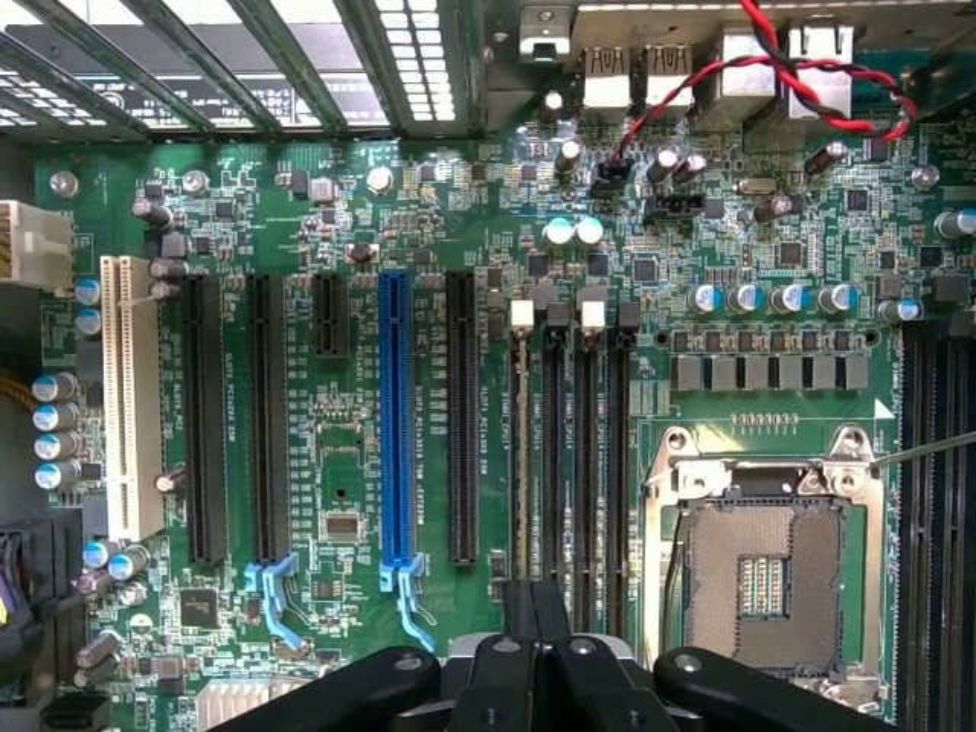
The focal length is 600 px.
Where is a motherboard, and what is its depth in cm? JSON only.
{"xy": [368, 382], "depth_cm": 19.2}
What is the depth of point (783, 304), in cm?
18.3
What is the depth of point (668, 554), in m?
0.192
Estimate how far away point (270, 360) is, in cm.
18.7
